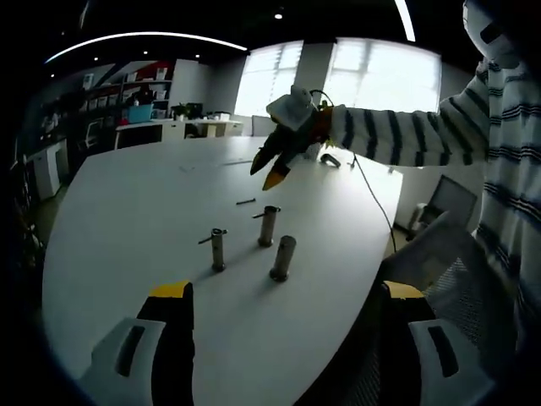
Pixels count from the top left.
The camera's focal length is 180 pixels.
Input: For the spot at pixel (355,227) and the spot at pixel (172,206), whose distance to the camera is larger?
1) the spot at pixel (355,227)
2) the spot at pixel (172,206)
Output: 1
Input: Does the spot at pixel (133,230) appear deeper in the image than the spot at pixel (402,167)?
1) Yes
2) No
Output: 2
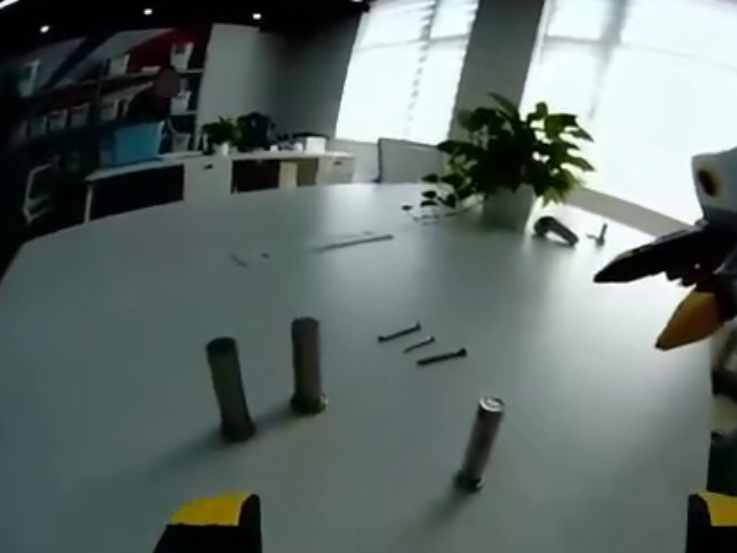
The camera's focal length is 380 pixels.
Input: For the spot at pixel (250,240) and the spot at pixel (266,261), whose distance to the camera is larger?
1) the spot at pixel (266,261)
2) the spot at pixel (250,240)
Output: 2
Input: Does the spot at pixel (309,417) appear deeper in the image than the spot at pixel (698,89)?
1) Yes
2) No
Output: 2
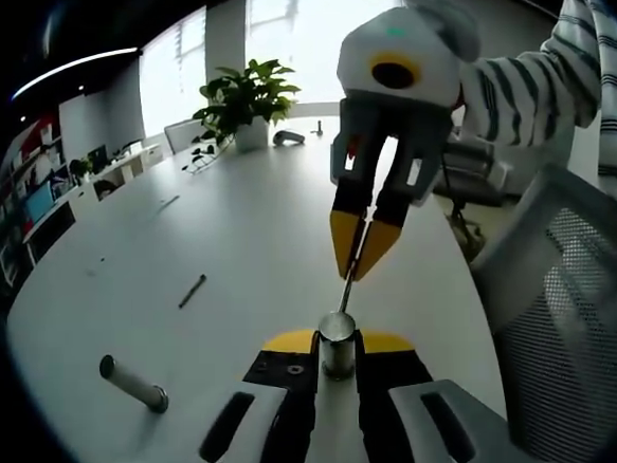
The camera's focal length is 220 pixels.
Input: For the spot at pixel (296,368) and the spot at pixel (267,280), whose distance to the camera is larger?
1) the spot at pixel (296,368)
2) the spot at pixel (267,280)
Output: 2
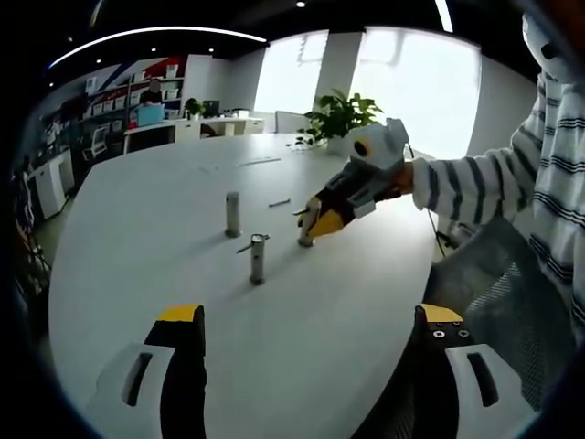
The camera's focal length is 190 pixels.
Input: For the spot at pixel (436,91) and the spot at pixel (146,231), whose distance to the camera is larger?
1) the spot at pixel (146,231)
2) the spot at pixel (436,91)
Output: 2
